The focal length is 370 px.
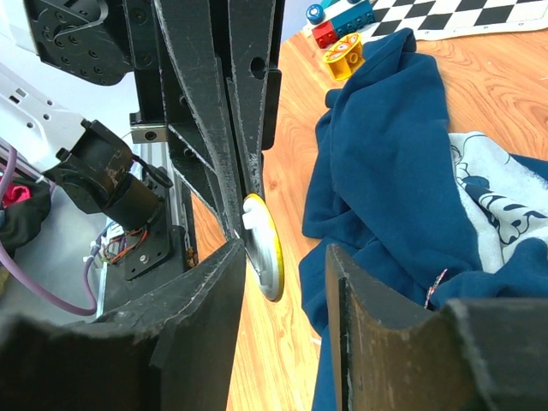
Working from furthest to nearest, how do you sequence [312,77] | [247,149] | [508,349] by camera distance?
[312,77] → [247,149] → [508,349]

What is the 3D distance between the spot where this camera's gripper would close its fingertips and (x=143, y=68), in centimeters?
10.6

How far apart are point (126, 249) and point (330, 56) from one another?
0.38 m

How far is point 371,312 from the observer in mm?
71

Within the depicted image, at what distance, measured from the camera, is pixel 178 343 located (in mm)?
72

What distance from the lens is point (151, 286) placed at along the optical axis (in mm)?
436

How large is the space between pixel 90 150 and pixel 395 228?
342 millimetres

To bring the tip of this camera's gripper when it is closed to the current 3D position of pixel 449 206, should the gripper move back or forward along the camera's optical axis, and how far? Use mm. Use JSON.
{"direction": "forward", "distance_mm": 123}

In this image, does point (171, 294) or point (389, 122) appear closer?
point (171, 294)

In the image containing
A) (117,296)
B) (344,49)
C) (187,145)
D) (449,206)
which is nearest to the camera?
(187,145)

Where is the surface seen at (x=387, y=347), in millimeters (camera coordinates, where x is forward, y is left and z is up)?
(46, -14, -18)

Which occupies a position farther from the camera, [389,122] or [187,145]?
[389,122]

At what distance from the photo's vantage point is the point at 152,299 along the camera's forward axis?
0.09 meters

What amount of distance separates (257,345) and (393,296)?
26.6cm

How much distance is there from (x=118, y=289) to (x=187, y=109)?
0.35 meters

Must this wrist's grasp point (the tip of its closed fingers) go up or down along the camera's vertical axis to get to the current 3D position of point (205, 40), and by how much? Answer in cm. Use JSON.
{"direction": "up", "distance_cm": 8.4}

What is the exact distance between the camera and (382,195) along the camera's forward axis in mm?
312

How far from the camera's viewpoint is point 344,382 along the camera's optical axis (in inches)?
3.20

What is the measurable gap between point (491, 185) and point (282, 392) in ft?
0.76

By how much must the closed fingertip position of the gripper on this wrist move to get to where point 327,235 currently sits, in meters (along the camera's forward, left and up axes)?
(0.198, -0.047, -0.012)

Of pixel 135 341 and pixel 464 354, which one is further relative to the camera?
pixel 135 341

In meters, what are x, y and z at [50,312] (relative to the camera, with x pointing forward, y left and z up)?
(0.522, 0.304, -0.146)

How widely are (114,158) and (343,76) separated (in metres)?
0.32

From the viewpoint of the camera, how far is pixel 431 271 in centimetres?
25.2

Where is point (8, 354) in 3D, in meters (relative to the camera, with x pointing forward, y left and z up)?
(0.036, 0.025, -0.014)

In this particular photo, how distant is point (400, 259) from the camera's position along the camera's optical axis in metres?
0.27

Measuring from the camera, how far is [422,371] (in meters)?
0.04
